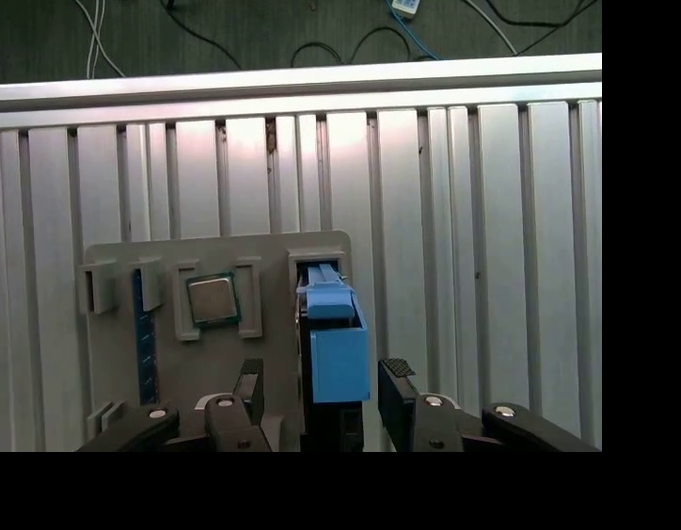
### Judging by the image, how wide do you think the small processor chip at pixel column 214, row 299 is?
0.036 m

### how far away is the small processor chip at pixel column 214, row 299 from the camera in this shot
0.275 m

